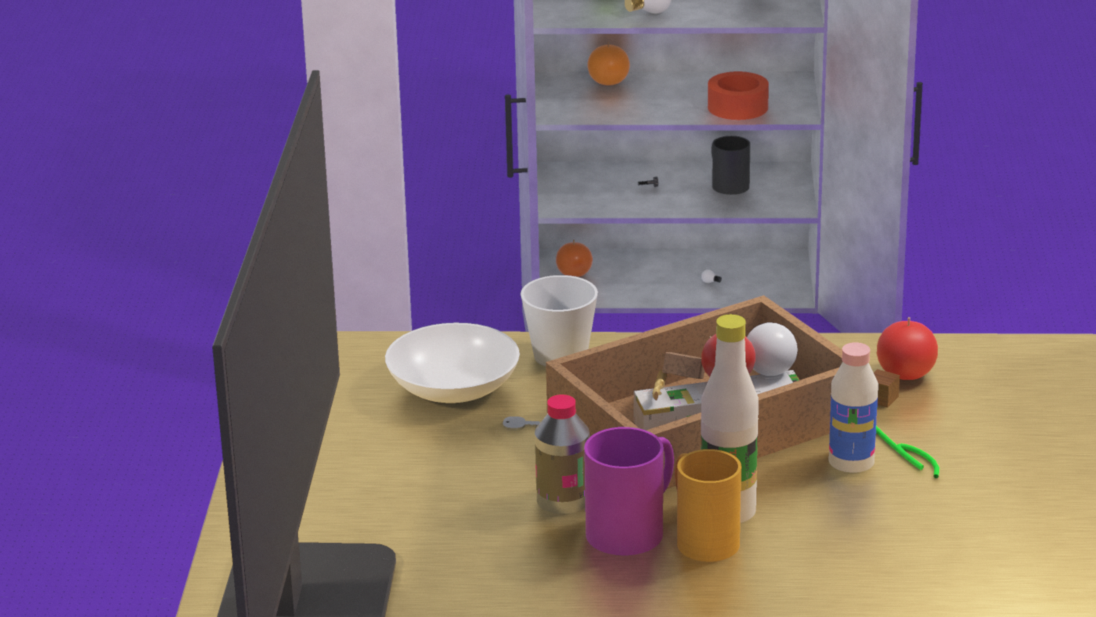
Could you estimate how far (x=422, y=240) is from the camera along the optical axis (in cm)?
506.8

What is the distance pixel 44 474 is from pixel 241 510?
2165 mm

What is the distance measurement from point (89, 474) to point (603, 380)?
161.5 centimetres

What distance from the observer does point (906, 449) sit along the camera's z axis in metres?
2.871

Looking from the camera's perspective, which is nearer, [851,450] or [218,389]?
[218,389]

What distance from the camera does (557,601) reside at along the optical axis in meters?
2.627

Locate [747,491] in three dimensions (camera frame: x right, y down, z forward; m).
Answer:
(0.212, 0.195, 2.735)

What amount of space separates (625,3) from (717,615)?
2.122 metres

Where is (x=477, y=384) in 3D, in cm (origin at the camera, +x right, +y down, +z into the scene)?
(-8.0, 8.7, 293.8)

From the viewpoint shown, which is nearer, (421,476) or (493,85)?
(421,476)

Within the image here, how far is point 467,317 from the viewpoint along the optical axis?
4784 mm

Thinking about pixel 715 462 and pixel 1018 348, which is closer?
pixel 715 462

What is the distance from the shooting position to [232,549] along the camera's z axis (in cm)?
223.9

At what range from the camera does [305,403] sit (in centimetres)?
258.9

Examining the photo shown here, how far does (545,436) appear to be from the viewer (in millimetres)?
2739

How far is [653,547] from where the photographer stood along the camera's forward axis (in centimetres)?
270.9

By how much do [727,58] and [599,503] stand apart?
7.351 feet
